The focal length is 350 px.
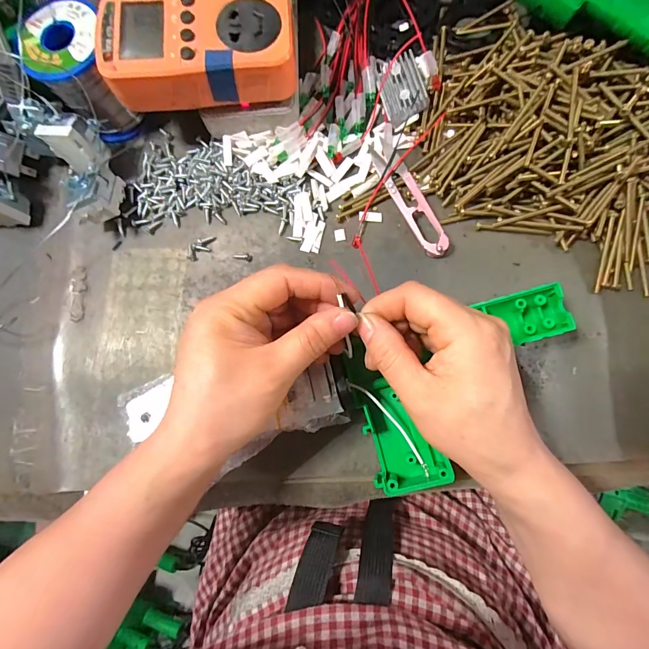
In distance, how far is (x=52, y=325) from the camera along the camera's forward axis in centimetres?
27.8

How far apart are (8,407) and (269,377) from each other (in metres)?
0.240

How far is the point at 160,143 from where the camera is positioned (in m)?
0.307

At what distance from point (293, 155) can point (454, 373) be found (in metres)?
0.215

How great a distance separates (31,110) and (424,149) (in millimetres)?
297

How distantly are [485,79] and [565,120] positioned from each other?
0.067 m

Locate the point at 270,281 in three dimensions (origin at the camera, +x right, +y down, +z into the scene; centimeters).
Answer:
(-2.6, -2.1, 17.7)

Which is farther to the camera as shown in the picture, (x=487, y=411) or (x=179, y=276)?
(x=179, y=276)

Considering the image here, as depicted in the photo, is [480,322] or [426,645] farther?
[426,645]

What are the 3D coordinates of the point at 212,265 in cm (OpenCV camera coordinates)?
(-8.8, -4.6, 28.6)

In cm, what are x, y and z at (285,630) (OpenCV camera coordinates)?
(-2.5, 20.4, 22.8)

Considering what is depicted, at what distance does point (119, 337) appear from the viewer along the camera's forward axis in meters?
0.279

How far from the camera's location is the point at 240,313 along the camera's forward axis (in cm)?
17.4

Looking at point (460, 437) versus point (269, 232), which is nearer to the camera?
point (460, 437)

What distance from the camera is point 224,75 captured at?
245mm

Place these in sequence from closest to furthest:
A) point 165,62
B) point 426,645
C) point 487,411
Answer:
point 487,411, point 426,645, point 165,62

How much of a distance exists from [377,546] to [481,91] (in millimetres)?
361

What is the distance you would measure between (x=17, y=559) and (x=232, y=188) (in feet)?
0.890

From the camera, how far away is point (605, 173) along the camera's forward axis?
24.6 cm

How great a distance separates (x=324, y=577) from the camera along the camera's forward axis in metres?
0.248

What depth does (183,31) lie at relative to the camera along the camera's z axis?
241 mm

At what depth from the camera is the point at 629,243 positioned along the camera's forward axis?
25.0 cm

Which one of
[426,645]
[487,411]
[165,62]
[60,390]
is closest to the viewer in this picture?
[487,411]
